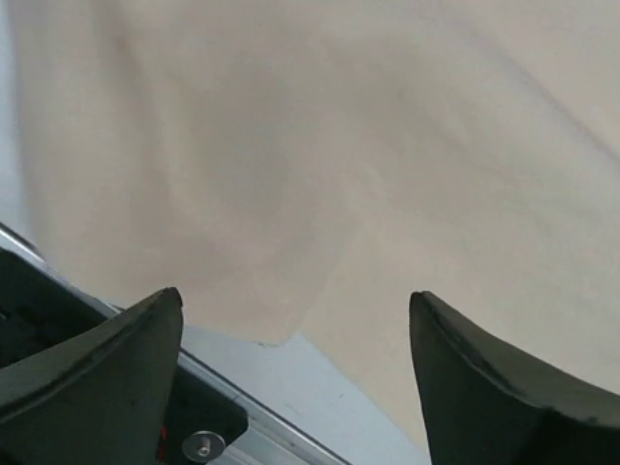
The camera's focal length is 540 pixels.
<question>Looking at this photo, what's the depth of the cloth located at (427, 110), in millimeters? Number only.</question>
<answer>293</answer>
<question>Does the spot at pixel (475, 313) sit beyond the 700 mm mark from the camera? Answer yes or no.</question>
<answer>No</answer>
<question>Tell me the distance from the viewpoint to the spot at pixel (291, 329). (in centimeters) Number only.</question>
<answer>35</answer>
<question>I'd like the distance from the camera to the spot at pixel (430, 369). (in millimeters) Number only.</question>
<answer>124</answer>
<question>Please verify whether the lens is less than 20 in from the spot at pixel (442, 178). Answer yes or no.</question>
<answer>Yes</answer>
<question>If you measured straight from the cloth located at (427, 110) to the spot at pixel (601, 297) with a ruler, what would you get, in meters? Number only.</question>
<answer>0.19</answer>
